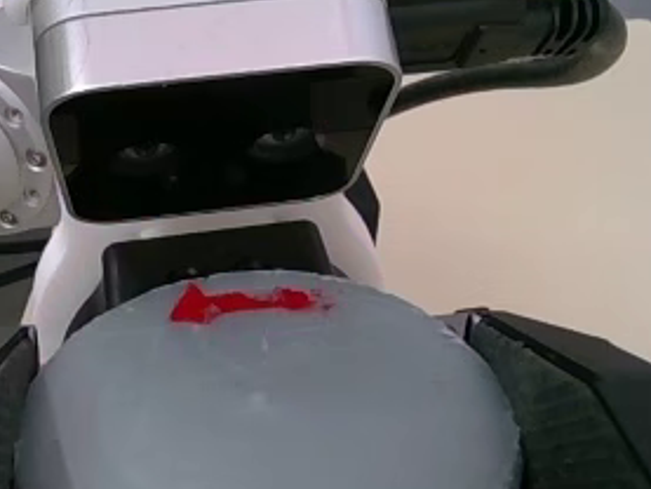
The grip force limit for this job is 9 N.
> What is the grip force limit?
9 N
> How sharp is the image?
It is slightly soft and low in resolution, but the main objects are clear.
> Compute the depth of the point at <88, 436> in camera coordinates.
83 mm
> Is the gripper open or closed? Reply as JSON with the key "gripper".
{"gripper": "open"}
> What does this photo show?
A rounded grey object with a red mark sits between dark gripper fingers at the bottom of the view. Behind it is a silver and white device with a glossy black front panel and a black cable. The background on the right is plain beige.
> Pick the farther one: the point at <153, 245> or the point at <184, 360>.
the point at <153, 245>
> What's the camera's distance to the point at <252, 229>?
134 mm
